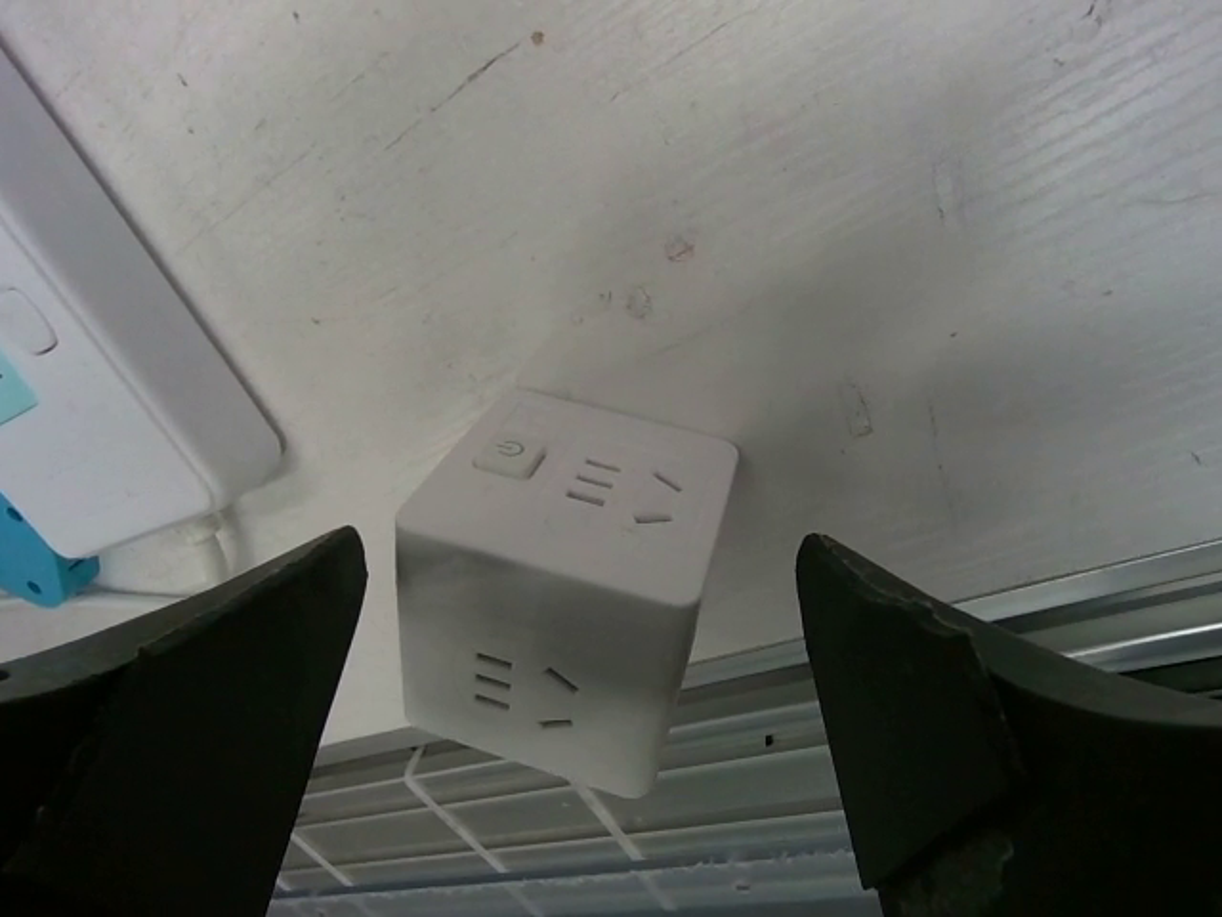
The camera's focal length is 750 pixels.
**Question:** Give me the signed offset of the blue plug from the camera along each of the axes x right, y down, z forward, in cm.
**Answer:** (-20.2, 3.7, 25.9)

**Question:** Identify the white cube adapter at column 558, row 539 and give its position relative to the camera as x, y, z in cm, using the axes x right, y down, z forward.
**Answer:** (-1.0, 1.3, 13.9)

